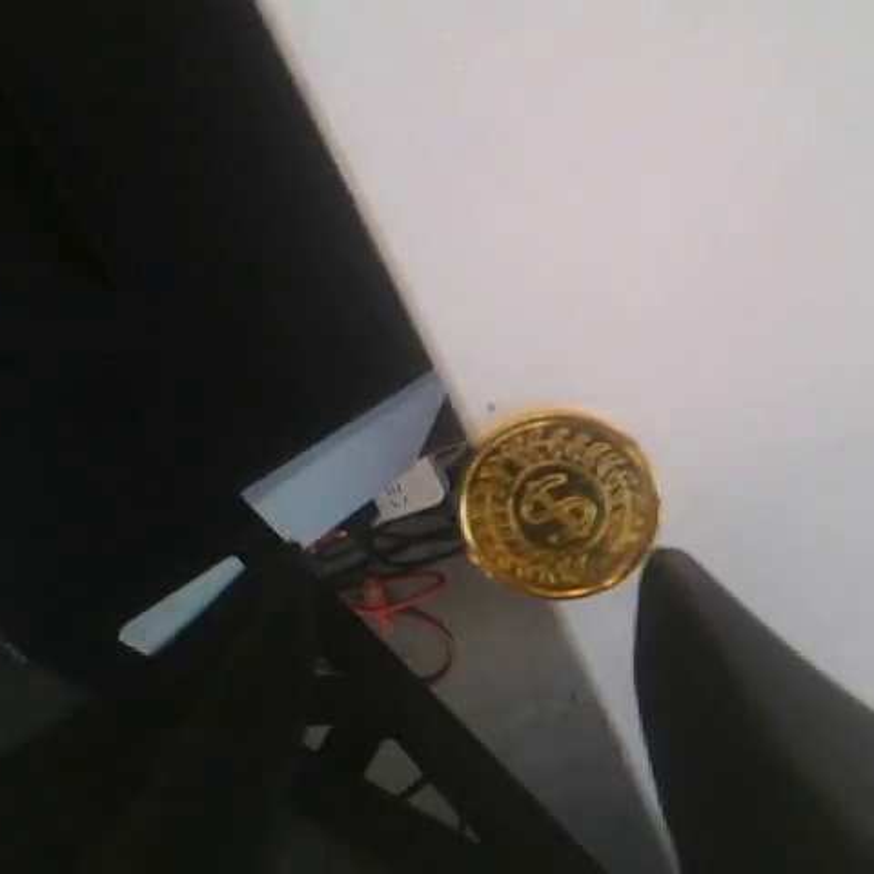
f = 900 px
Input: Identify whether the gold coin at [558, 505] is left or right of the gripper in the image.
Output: right
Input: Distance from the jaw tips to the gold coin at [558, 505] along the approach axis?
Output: 3 centimetres
